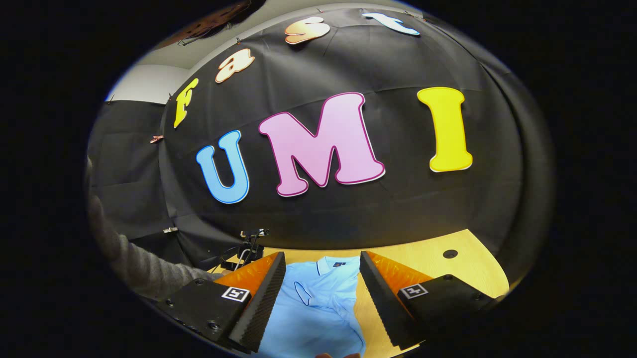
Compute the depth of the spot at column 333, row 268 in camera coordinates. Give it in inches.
18.2 in
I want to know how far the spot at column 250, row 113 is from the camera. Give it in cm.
49.1 cm
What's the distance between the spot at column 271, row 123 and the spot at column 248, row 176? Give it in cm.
23.4 cm
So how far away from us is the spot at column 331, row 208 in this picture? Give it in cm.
51.7 cm
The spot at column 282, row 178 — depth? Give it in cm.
51.9 cm
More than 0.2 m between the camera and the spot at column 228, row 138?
yep
